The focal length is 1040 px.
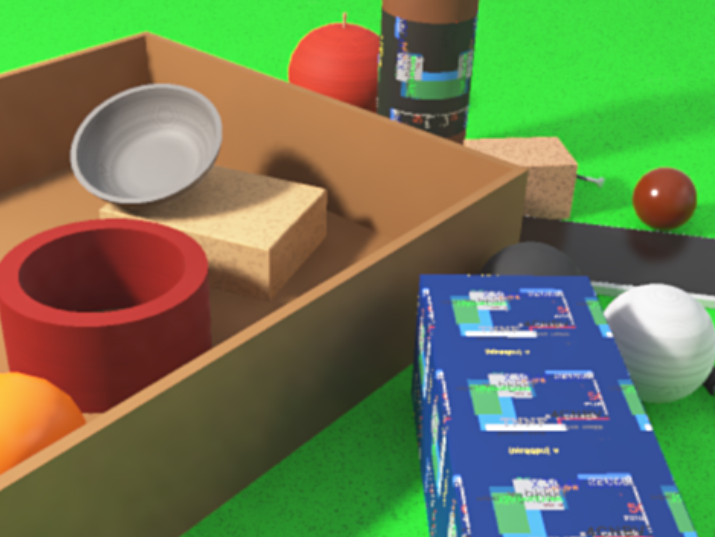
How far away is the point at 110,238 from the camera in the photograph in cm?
52.8

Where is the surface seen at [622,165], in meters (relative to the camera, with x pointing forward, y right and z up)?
(0.731, 0.188, 0.073)

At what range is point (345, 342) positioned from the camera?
1.523ft

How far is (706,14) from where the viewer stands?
104.5 centimetres

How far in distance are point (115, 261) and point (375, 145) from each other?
16.4 cm

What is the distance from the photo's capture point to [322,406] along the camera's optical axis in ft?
1.54

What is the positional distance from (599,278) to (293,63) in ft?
0.93

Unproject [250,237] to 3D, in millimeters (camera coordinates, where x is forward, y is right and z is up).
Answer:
(553, -56, 16)

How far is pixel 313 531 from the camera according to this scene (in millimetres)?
423

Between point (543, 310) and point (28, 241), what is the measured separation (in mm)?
250

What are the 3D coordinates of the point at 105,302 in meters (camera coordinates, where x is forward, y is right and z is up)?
(0.547, -0.130, -0.018)

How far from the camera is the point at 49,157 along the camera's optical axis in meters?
0.67

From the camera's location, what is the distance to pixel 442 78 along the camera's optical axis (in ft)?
2.10

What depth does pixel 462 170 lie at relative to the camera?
56.9 centimetres

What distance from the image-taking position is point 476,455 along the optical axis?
36.4 centimetres
